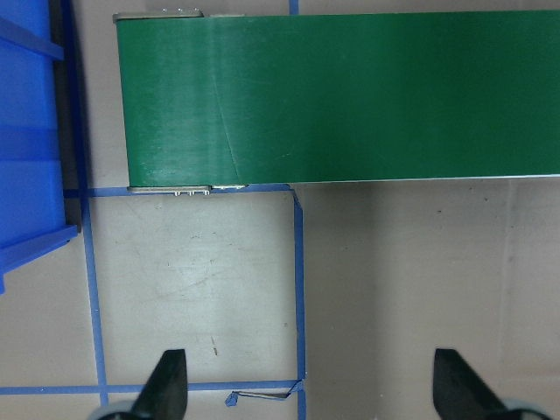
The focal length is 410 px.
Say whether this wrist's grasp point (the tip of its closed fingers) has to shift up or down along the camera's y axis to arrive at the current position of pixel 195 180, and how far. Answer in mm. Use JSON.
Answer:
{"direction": "up", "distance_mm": 87}

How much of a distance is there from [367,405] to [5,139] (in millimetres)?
482

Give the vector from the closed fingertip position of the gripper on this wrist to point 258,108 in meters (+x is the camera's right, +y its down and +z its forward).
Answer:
(-0.034, -0.153, 0.215)

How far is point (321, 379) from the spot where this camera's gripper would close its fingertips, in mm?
365

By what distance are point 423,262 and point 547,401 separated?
0.794 ft

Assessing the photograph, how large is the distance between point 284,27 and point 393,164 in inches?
6.29

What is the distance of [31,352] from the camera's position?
48.4cm

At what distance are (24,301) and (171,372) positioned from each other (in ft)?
1.452

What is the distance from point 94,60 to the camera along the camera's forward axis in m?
0.433

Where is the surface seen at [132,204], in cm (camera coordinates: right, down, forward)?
(-16.9, -0.8, 45.8)

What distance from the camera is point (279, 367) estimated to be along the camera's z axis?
490 millimetres

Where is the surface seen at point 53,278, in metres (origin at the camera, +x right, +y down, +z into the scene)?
(-0.265, 0.078, 0.471)

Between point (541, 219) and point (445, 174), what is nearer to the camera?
point (445, 174)

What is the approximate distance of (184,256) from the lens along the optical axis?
0.469 m

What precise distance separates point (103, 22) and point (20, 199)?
0.664ft

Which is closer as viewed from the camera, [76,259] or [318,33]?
[318,33]

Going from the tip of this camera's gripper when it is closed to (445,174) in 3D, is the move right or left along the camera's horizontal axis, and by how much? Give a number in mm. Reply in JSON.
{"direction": "right", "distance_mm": 142}

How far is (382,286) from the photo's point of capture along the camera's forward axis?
0.476 metres

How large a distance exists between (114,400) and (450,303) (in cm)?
42.2

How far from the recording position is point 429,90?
374 mm

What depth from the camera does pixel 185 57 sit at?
36.8 cm

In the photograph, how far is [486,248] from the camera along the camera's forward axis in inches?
18.49

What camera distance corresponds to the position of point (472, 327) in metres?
0.484

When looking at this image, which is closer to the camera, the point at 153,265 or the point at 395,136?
the point at 395,136

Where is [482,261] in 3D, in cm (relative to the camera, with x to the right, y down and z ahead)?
(23.3, 5.8, 47.2)
